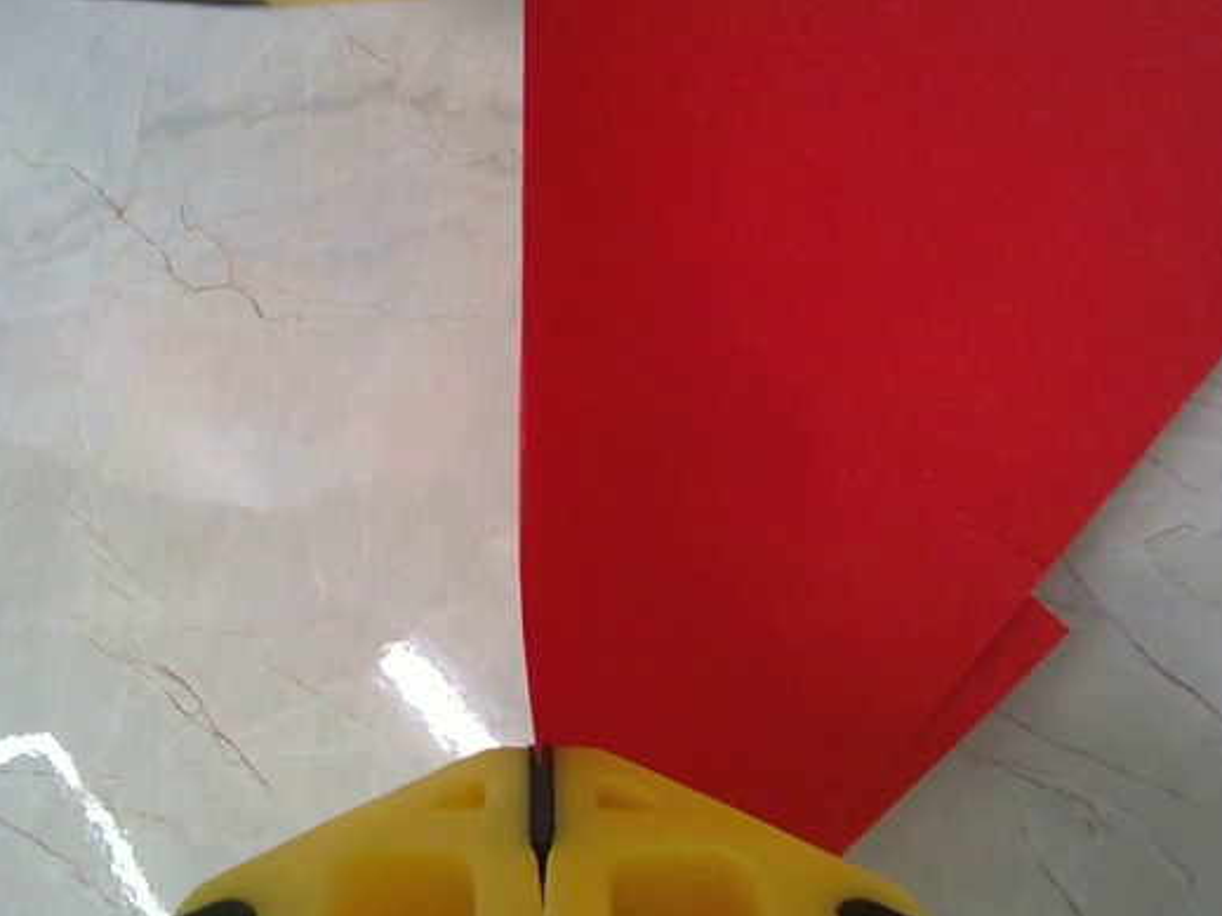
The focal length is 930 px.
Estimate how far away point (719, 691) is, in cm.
11.7
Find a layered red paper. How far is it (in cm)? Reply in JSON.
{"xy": [910, 173], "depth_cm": 11.6}
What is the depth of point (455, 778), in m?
0.082
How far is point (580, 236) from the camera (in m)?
0.139
